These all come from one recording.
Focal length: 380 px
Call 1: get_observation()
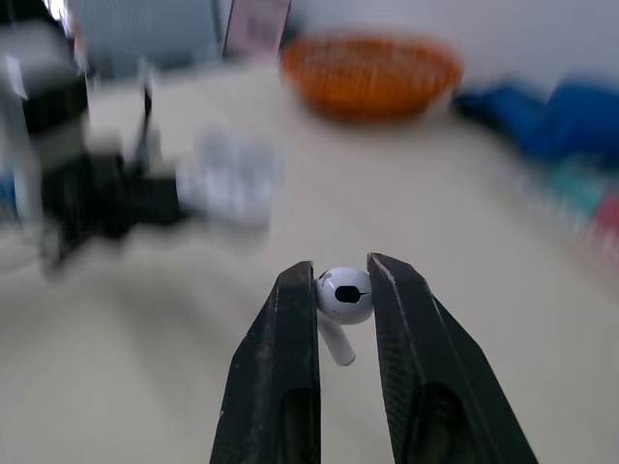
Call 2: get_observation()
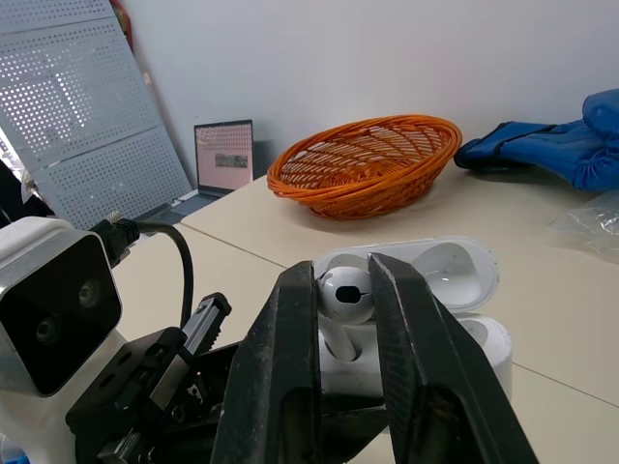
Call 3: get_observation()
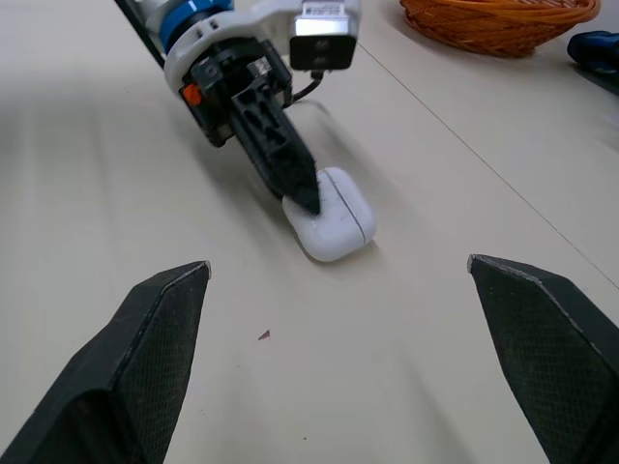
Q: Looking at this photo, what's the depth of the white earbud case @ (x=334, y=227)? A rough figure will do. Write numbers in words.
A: two hundred sixteen millimetres
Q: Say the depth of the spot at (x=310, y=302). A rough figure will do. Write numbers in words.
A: one hundred ninety-five millimetres
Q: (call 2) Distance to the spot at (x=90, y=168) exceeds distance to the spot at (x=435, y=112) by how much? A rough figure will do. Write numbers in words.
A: six hundred sixty millimetres
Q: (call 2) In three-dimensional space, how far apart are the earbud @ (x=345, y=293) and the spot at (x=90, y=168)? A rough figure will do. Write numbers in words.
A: one thousand four hundred sixty millimetres
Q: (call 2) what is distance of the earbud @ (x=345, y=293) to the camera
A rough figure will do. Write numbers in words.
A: ninety-one millimetres
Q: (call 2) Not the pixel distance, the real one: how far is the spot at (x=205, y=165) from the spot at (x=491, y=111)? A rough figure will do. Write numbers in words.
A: seven hundred ninety-five millimetres
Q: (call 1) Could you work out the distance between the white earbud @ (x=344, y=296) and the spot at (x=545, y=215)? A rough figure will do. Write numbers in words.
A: four hundred eleven millimetres
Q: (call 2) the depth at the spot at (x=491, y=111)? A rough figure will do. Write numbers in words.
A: five hundred seventy-nine millimetres
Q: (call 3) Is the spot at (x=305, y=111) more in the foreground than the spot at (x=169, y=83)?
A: nope
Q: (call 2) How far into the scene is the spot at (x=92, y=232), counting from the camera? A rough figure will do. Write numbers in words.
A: one hundred thirty millimetres
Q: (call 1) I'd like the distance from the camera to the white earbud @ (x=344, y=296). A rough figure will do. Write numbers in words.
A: ninety-two millimetres
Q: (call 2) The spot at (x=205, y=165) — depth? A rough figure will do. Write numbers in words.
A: one thousand one hundred eight millimetres
